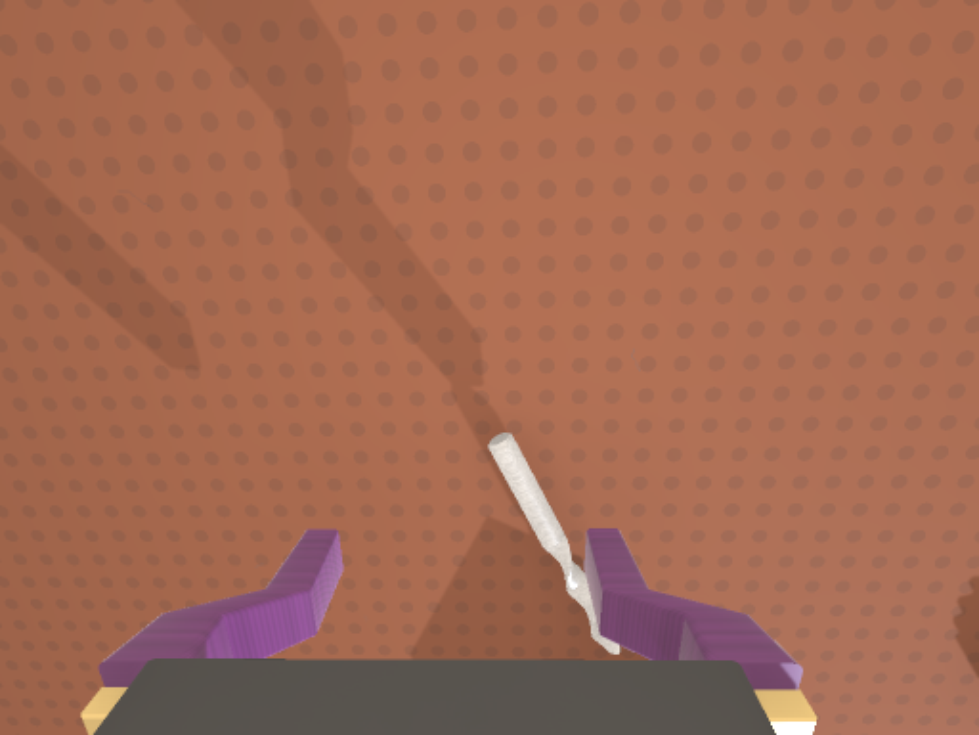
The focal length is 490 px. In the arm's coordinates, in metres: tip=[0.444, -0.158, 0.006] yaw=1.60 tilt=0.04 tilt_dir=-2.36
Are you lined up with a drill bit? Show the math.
Drill bit: pixel (545, 525)
Where the gripper would land: (469, 502)
Error right in the picture: about 0.023 m
Error up in the picture: about -0.003 m
Picture right, in the arm's axes = (cos(yaw), sin(yaw)) = (cos(1.60), sin(1.60)) = (-0.029, 1.000)
Picture up, in the arm's axes = (-sin(yaw), cos(yaw)) = (-1.000, -0.029)
Move = error right * picture right + error up * picture up = 0.023 * (-0.029, 1.000) + (-0.003) * (-1.000, -0.029) = (0.002, 0.023) m
Goal = tip + move = (0.444, -0.158) + (0.002, 0.023) = (0.446, -0.135) m
Length of the move = sqrt(0.002^2 + 0.023^2) = 0.023 m
Lined up (within 0.02 m)? 0.023 >= 0.02, so no
